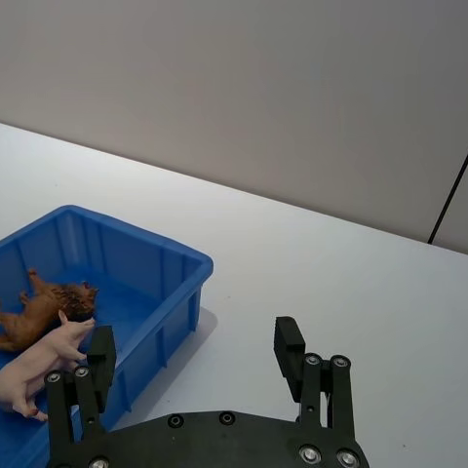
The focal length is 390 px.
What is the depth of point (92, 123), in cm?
68.9
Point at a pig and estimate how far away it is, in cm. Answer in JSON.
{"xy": [15, 387], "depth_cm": 26.8}
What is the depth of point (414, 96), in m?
0.41
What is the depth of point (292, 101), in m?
0.49
